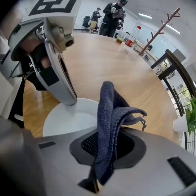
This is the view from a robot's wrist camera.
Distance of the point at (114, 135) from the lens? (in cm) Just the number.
7.5
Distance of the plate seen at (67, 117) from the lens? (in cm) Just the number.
11.3
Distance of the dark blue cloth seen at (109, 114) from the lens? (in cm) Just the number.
7.9
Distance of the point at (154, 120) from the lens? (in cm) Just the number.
14.7
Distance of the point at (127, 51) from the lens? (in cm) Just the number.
34.3
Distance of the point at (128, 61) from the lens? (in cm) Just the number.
26.6
